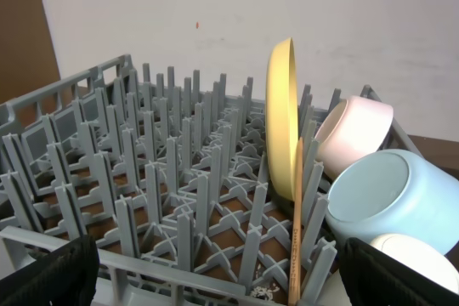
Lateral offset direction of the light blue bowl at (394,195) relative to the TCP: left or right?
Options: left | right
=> right
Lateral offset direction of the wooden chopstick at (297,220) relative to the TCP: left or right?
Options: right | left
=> right
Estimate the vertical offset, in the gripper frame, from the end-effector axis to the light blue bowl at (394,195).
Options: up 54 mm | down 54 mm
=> down 54 mm
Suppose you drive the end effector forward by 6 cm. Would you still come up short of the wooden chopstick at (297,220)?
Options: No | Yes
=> Yes
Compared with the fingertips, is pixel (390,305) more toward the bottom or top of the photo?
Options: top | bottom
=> bottom
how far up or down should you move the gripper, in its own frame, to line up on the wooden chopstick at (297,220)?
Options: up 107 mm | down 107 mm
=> down 107 mm
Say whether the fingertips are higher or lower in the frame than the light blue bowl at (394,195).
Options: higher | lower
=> lower
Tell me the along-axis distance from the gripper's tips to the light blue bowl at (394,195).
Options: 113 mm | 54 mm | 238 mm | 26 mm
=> 113 mm
